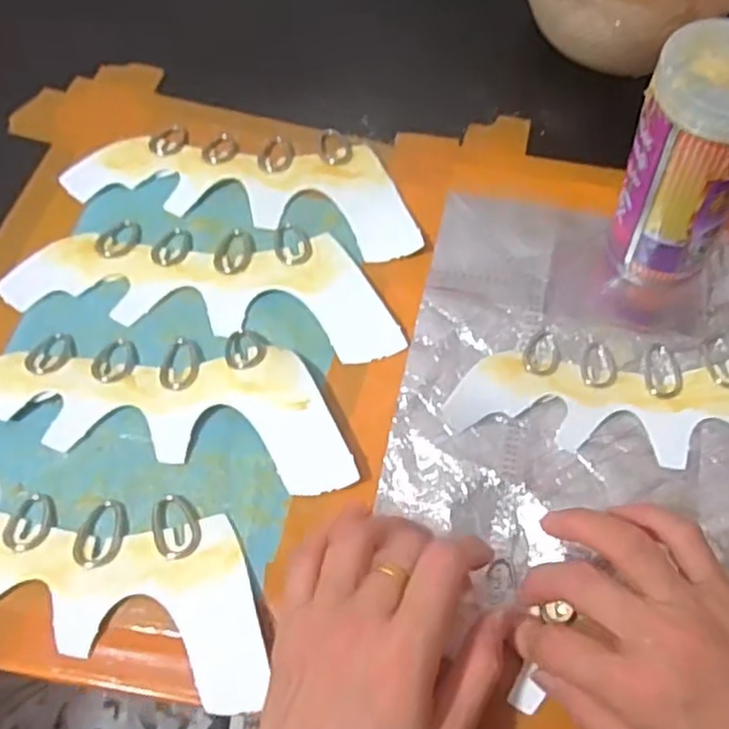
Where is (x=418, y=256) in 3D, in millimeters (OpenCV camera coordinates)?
(36, -64, 430)

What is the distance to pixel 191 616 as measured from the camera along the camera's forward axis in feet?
1.15

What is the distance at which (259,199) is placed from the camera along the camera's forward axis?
18.21 inches

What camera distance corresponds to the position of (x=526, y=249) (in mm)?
427

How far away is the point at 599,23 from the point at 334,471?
1.057 feet

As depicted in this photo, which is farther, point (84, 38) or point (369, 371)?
point (84, 38)

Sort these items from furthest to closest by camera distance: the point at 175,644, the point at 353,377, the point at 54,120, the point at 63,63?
the point at 63,63, the point at 54,120, the point at 353,377, the point at 175,644

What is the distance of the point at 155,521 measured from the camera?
0.38 metres

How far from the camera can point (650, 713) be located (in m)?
0.25

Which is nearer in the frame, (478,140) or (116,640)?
(116,640)

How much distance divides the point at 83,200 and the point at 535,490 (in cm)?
32.4

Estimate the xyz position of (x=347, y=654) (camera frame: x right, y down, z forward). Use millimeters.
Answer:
(-4, 112, 275)

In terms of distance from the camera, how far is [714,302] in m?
0.40

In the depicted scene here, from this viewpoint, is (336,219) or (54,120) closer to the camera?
(336,219)

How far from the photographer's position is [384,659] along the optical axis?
0.881 feet

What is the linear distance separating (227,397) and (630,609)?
229 millimetres

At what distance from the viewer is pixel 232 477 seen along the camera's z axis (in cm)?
38.3

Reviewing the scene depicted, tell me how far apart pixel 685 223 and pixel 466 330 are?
5.21 inches

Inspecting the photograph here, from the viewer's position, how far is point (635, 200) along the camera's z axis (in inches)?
14.73

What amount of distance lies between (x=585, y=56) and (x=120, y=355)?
343 mm

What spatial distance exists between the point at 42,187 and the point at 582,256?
33.2 centimetres

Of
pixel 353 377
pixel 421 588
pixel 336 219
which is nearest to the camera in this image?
pixel 421 588

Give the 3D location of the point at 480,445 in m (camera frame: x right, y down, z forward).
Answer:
(0.064, 0.044, 0.374)
